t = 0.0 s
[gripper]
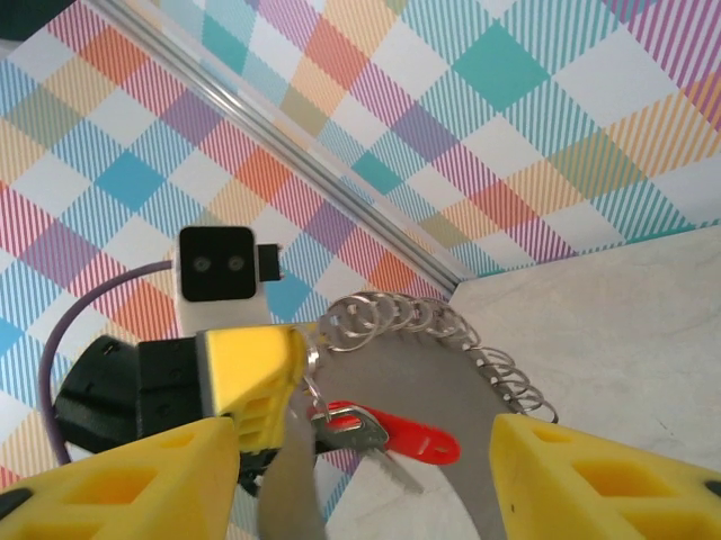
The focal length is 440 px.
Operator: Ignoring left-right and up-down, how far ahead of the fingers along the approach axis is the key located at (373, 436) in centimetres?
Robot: 4.5
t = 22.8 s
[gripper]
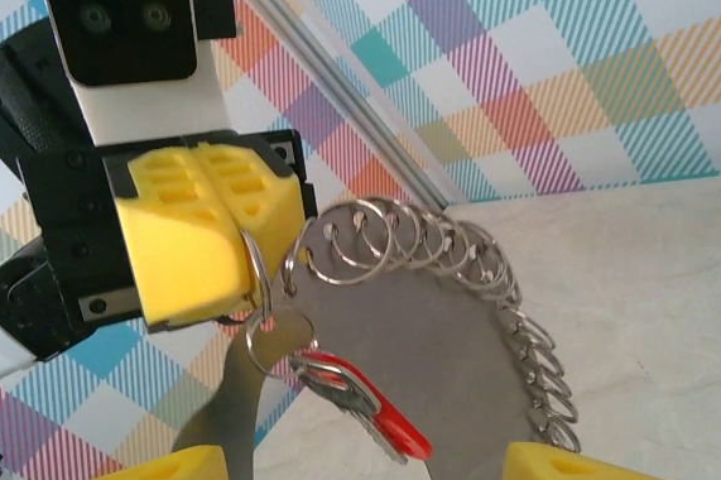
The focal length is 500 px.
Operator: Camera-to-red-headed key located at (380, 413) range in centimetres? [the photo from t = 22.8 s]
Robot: 13.4
